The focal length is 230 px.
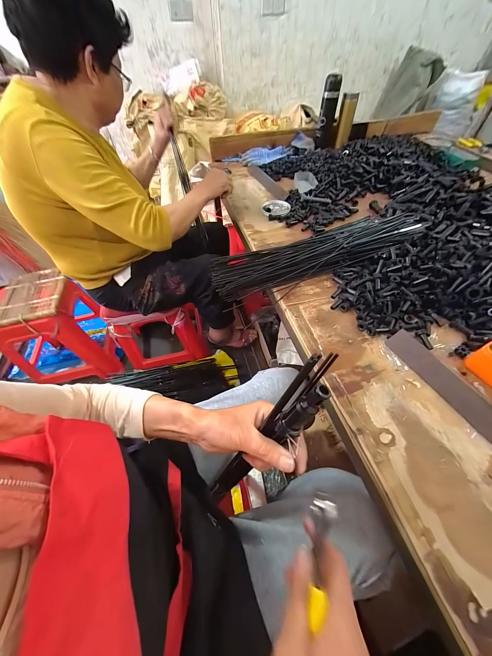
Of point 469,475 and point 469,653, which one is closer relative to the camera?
point 469,653

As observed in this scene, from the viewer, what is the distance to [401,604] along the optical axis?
0.685 m

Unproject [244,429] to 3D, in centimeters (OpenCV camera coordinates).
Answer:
(-0.2, 11.0, 24.7)

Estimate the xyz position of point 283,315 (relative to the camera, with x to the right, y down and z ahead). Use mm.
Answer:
(82, -26, 495)

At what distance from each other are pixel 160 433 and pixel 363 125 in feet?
4.592

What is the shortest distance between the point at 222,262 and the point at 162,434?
39.6 cm

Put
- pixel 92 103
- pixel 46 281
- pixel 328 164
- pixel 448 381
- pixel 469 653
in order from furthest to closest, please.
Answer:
pixel 46 281
pixel 328 164
pixel 92 103
pixel 448 381
pixel 469 653

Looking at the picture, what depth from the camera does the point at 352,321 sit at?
0.455 m

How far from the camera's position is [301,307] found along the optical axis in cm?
48.6

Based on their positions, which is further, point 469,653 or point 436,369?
point 436,369

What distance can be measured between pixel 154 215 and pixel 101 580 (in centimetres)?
60.6

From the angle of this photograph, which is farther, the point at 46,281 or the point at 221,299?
the point at 46,281

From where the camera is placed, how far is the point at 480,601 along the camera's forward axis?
0.757 ft

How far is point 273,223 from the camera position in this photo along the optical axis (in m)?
0.696

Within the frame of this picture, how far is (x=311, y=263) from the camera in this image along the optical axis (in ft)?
1.751

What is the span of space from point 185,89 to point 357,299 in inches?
91.62

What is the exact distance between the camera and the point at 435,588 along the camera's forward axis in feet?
0.782

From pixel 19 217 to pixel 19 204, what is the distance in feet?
0.129

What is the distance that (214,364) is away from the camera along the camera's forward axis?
117.6 cm

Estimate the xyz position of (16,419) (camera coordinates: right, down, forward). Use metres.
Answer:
(-0.196, 0.078, 0.192)

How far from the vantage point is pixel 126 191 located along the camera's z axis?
1.777ft

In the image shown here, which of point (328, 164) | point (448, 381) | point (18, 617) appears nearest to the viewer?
point (18, 617)

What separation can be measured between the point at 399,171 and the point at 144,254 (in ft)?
2.893
